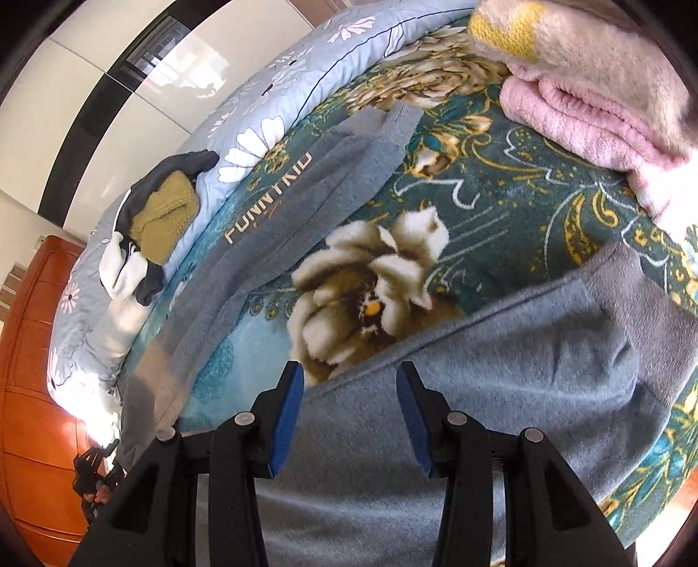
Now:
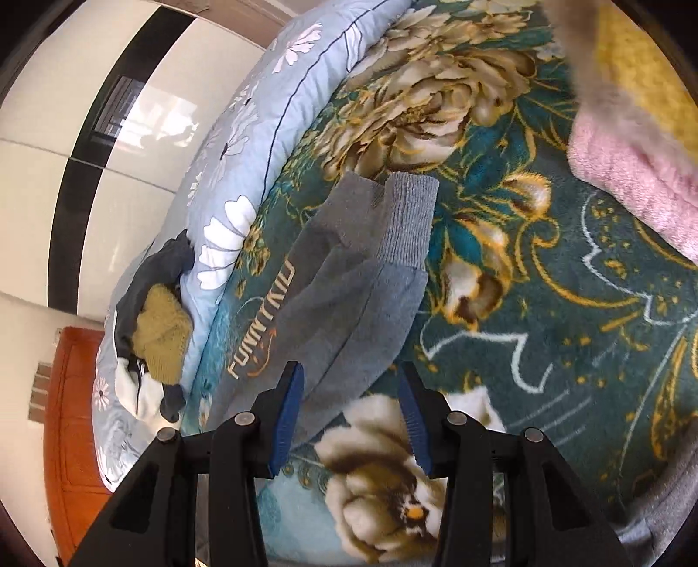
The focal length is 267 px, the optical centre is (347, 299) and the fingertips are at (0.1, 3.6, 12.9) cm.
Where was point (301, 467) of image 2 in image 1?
[272, 299]
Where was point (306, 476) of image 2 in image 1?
[274, 306]
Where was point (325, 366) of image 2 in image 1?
[323, 199]
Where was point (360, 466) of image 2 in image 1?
[330, 277]
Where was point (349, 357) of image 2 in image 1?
[343, 190]
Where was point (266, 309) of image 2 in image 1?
[278, 186]
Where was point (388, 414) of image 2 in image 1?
[363, 232]
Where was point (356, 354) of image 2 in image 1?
[348, 187]
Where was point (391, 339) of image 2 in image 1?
[375, 178]
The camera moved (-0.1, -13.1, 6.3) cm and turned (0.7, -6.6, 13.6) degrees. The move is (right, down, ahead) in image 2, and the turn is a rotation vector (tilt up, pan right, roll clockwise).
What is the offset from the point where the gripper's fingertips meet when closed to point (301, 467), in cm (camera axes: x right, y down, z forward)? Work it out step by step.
In image 1: (272, 299)
Lens distortion: too large to triangulate
Estimated depth: about 20.0 cm
Right of the camera: about -4.1 cm
Down from the camera: about 14.8 cm
Offset = (right, down, depth) - fingertips = (-4.1, 14.8, 20.0) - (0.1, 3.6, 12.9) = (-4.2, 11.2, 7.1) cm
Between the fingers? no
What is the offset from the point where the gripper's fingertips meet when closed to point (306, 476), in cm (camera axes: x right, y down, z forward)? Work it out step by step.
In image 1: (274, 306)
Lens distortion: too large to triangulate
Estimated depth: about 19.3 cm
Right of the camera: about -3.6 cm
Down from the camera: about 15.4 cm
Offset = (right, down, depth) - fingertips = (-3.6, 15.4, 19.3) - (0.1, 3.6, 12.9) = (-3.7, 11.8, 6.4) cm
Between the fingers? no
